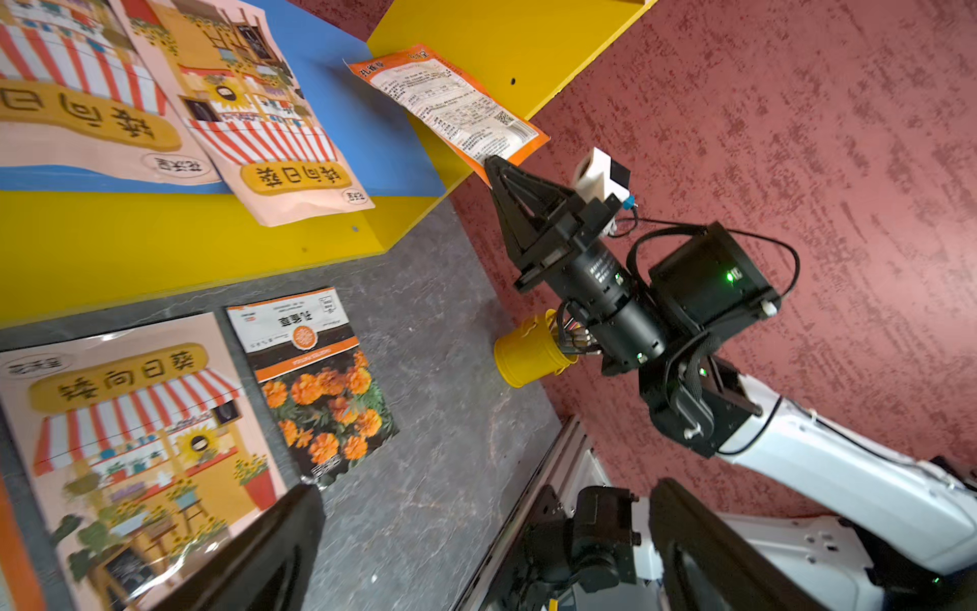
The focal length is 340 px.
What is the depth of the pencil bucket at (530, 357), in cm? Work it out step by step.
Actual span ≈ 8.8 cm
Edge pixels: (519, 326), (544, 375)
Apparent span = √((544 − 519)² + (375 − 326)²) = 55 px
Distance from the camera = focal length × actual span ÷ apparent span = 340 × 8.8 ÷ 55 = 54.4 cm
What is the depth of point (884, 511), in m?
0.255
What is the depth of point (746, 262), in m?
0.234
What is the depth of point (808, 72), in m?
0.489
